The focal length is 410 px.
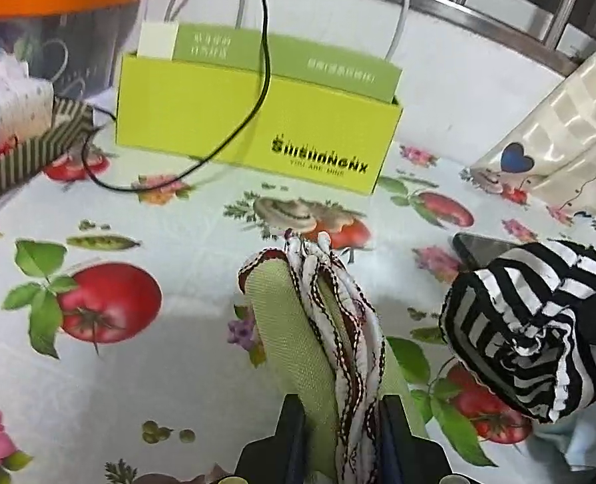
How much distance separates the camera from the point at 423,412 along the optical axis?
0.678 feet

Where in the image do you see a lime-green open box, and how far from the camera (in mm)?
(261, 130), 378 mm

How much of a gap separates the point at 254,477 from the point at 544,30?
666 millimetres

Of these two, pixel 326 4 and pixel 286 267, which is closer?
pixel 286 267

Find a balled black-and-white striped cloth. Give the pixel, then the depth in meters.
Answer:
[527,337], 0.125 meters

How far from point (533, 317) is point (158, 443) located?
16.7 centimetres

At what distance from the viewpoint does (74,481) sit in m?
0.137

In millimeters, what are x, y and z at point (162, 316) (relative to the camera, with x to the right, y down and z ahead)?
(-79, 41, 226)

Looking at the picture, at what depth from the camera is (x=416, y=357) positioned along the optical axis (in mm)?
241

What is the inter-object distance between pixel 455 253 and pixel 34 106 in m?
0.453

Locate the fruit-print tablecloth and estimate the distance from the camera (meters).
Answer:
[88, 390], 0.176 meters

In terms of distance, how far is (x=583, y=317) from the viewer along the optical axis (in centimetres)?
11.5

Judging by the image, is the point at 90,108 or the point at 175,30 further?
the point at 90,108

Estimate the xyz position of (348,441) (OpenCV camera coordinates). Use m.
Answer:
(0.013, 0.052, 0.097)

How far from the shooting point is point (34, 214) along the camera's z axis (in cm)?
27.5

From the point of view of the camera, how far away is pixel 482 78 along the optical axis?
48.7 centimetres

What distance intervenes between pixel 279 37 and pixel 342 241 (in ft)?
0.620

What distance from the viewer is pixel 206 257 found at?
0.907 ft

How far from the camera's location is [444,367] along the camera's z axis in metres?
0.238

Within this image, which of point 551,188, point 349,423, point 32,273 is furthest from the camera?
point 551,188
